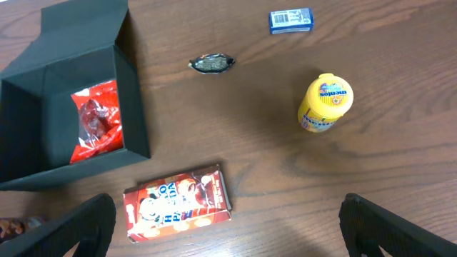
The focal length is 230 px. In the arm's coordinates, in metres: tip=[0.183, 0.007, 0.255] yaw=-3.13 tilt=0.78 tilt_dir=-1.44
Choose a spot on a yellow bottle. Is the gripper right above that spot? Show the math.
Yellow bottle: at (329, 97)
Going straight down, the gripper lands at: (247, 211)
Offset right in the picture ≈ 0.110 m
Offset up in the picture ≈ 0.136 m
Picture right, in the arm's axes = (cos(yaw), sin(yaw)) = (cos(-3.13), sin(-3.13)) = (-1.000, -0.012)
Picture up, in the arm's axes = (-sin(yaw), cos(yaw)) = (0.012, -1.000)
Move = offset right × picture right + offset up × picture up = 0.110 × (-1.000, -0.012) + 0.136 × (0.012, -1.000) = (-0.108, -0.137) m
New position = tip + move = (0.183, 0.007) + (-0.108, -0.137) = (0.075, -0.130) m
Distance to move = √((-0.108)² + (-0.137)²) = 0.174 m
Lined up (within 0.02 m)? 0.174 ≥ 0.02, so no
